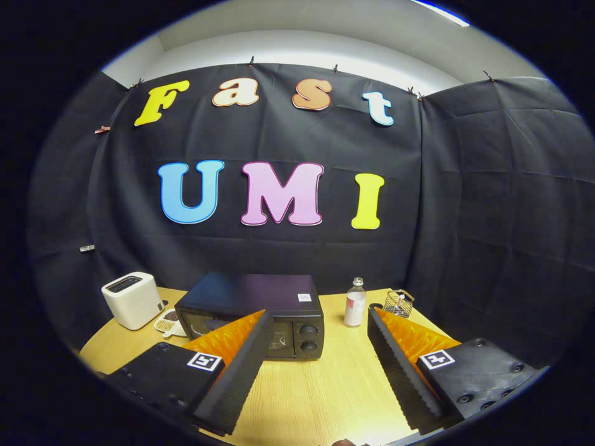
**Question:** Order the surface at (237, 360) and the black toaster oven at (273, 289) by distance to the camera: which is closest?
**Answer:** The surface at (237, 360).

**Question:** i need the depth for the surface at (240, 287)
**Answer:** 50.9 centimetres.

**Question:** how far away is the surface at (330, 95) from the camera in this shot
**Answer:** 94.6 centimetres.

